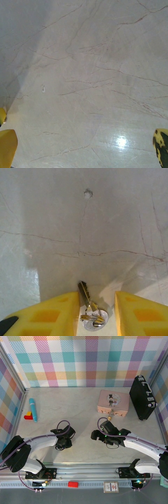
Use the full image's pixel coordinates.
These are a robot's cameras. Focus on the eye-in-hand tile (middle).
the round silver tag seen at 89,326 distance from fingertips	0.021m
